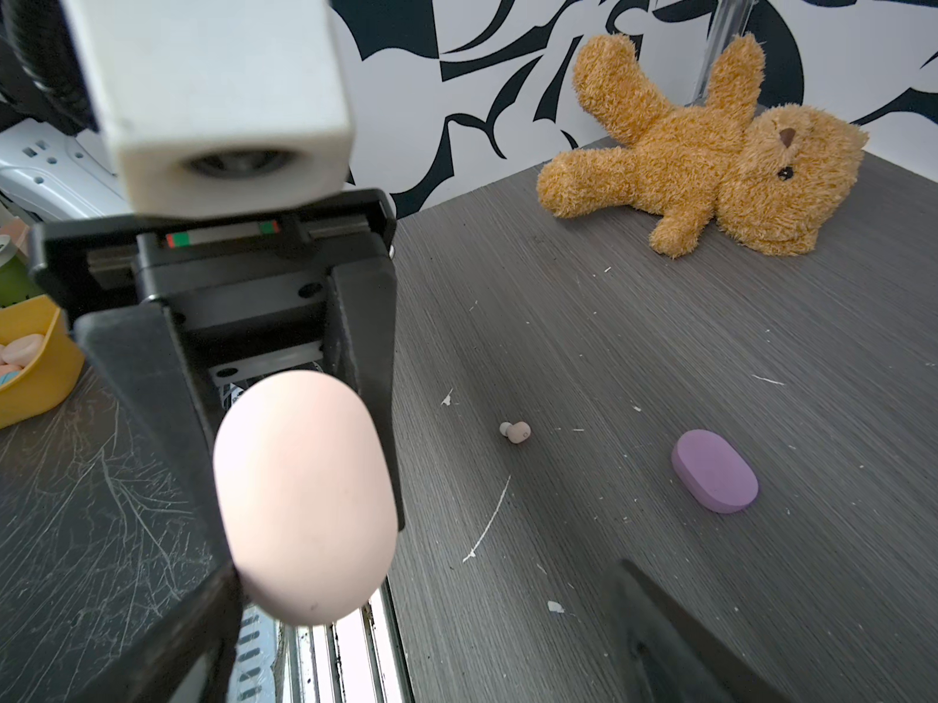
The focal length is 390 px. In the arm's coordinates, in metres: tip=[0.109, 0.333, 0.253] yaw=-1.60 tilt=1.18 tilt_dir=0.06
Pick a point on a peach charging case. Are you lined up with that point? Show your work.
Peach charging case: pixel (306, 498)
Going straight down, the gripper lands at: (496, 664)
Error right in the image ≈ -0.025 m
Error up in the image ≈ 0.015 m
Image right, in the arm's axes = (cos(yaw), sin(yaw)) = (cos(-1.60), sin(-1.60)) = (-0.029, -1.000)
Image up, in the arm's axes = (-sin(yaw), cos(yaw)) = (1.000, -0.029)
Move = error right · image right + error up · image up = -0.025 · (-0.029, -1.000) + 0.015 · (1.000, -0.029) = (0.016, 0.025) m
New position = tip + move = (0.109, 0.333) + (0.016, 0.025) = (0.125, 0.358) m
Distance to move = √(0.016² + 0.025²) = 0.030 m
Lined up (within 0.02 m)? 0.030 ≥ 0.02, so no
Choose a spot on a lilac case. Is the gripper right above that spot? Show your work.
Lilac case: pixel (714, 470)
Going straight down, the gripper lands at: (496, 664)
Error right in the image ≈ 0.179 m
Error up in the image ≈ 0.105 m
Image right, in the arm's axes = (cos(yaw), sin(yaw)) = (cos(-1.60), sin(-1.60)) = (-0.029, -1.000)
Image up, in the arm's axes = (-sin(yaw), cos(yaw)) = (1.000, -0.029)
Move = error right · image right + error up · image up = 0.179 · (-0.029, -1.000) + 0.105 · (1.000, -0.029) = (0.100, -0.182) m
New position = tip + move = (0.109, 0.333) + (0.100, -0.182) = (0.209, 0.151) m
Distance to move = √(0.100² + (-0.182)²) = 0.208 m
Lined up (within 0.02 m)? 0.208 ≥ 0.02, so no
